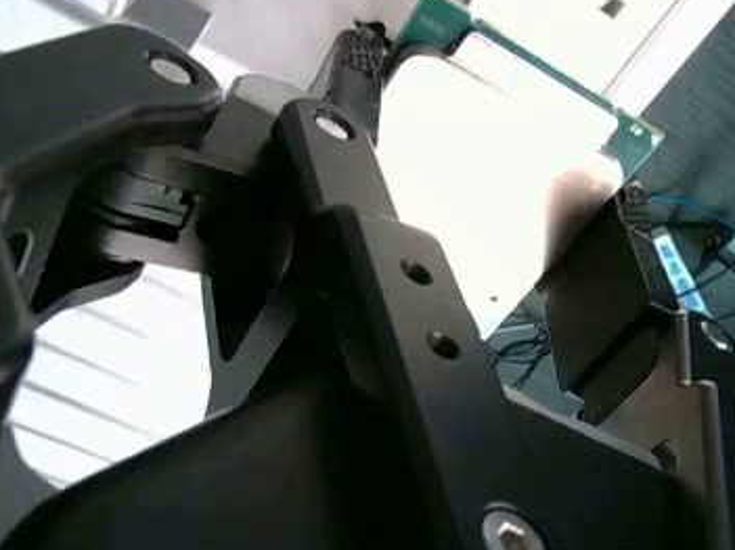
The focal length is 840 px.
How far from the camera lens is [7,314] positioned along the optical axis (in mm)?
68

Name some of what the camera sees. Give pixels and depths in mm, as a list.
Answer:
- cpu (482, 126): 145 mm

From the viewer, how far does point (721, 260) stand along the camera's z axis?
130.2 centimetres

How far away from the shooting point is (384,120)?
0.143 metres

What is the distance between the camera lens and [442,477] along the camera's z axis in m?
0.069

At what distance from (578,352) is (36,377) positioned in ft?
1.407

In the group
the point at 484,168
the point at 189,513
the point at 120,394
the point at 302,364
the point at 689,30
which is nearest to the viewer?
the point at 189,513

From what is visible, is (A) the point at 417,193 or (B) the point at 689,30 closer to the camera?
(A) the point at 417,193

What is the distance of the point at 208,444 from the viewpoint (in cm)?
7.3

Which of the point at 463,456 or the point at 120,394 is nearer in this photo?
the point at 463,456

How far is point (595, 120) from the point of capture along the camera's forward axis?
15.0 centimetres

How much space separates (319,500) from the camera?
73 millimetres

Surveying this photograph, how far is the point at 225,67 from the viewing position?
1.223 ft

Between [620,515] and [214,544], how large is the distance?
0.155 feet

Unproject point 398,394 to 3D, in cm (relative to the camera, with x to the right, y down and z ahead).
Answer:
(0.3, 1.1, 7.7)

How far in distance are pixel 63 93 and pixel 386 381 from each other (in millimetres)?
50

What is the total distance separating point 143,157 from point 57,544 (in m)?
0.058

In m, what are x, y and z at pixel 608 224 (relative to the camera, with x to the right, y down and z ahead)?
(0.044, -0.009, 0.152)
